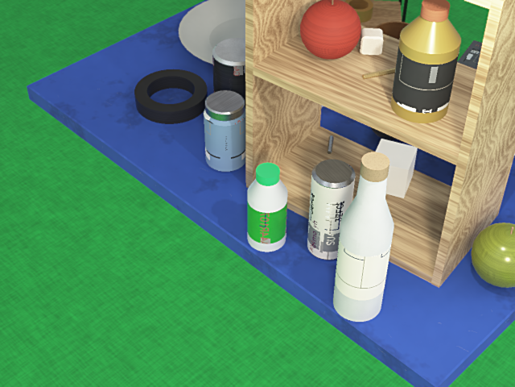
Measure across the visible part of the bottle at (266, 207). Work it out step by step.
Actual size ~ 5.0 cm
Edge pixels: (247, 207), (286, 207)
Size in pixels = 286 - 247 = 39 px
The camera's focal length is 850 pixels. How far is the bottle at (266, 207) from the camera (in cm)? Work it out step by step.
Depth = focal length * actual size / size in pixels = 850 * 5.0 / 39 = 109.0 cm
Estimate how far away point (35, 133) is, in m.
2.783
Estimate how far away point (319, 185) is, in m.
1.032
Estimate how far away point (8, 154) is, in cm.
270.4
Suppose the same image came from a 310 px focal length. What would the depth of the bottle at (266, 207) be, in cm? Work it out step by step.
Depth = focal length * actual size / size in pixels = 310 * 5.0 / 39 = 39.7 cm
